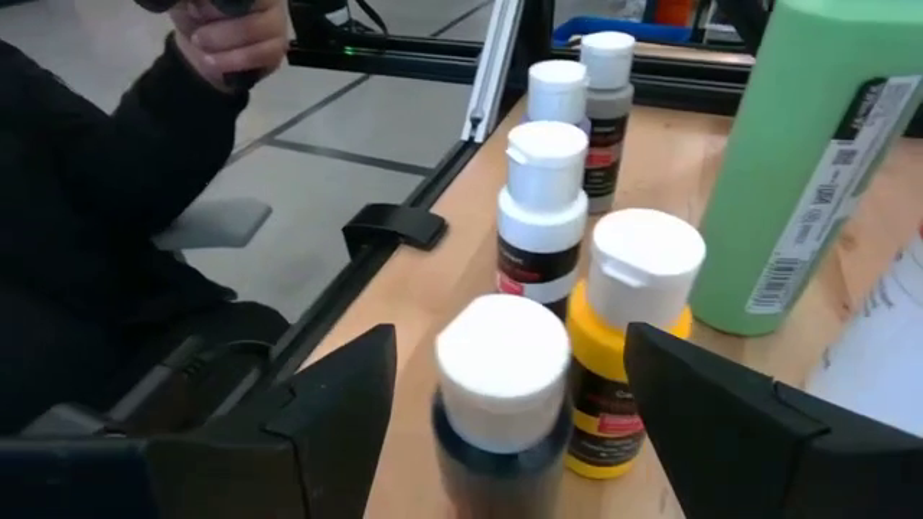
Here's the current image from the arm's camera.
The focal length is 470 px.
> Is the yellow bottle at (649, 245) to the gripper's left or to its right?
right
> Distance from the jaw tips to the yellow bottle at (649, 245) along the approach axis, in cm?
1.3 cm
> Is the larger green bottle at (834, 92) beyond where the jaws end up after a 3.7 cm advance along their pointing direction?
yes
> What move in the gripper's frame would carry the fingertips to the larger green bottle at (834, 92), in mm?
right: 103 mm, up: 54 mm and forward: 56 mm
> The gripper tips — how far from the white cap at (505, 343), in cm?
1.6 cm
